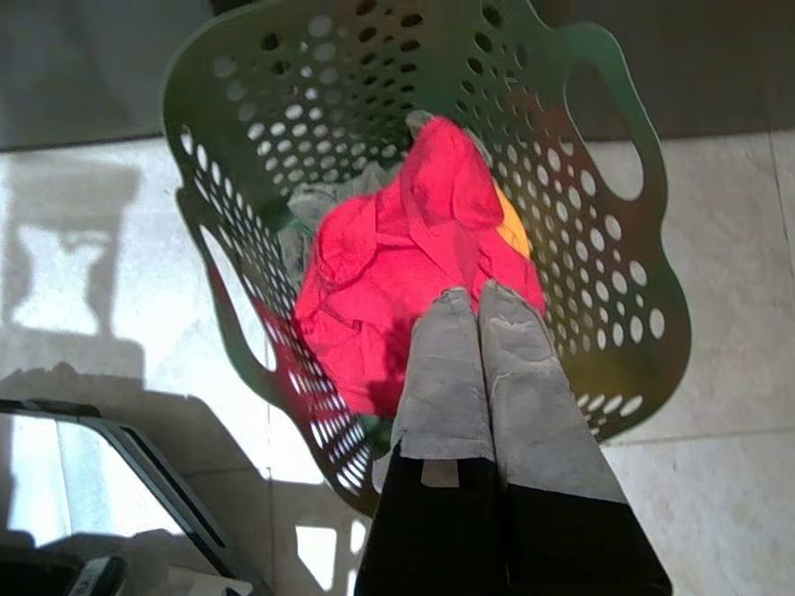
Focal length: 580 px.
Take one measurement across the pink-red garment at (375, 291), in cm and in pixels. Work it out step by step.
Physical size ≈ 22.4 cm
Opposite edges: (305, 339), (500, 207)
Size in the image = √((500 − 305)² + (339 − 207)²) = 235 px
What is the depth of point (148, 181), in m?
0.692
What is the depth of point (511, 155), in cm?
56.6
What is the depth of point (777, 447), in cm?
74.4
